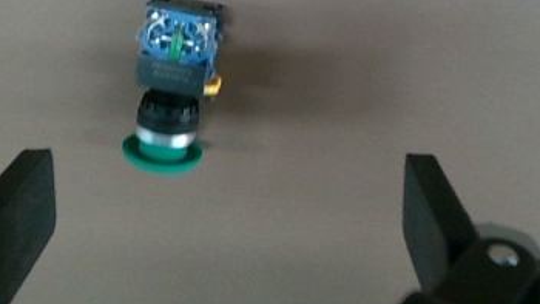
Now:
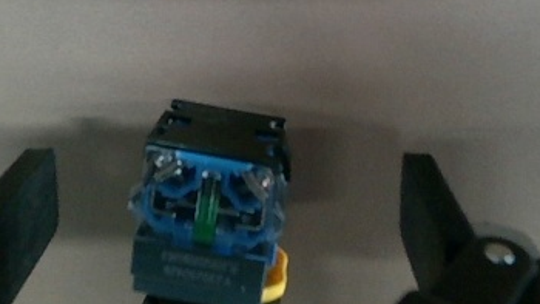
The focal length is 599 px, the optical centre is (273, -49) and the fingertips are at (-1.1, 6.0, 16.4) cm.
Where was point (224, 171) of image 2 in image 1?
[186, 20]
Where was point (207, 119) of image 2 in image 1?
[179, 0]
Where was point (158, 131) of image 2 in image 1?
[152, 1]
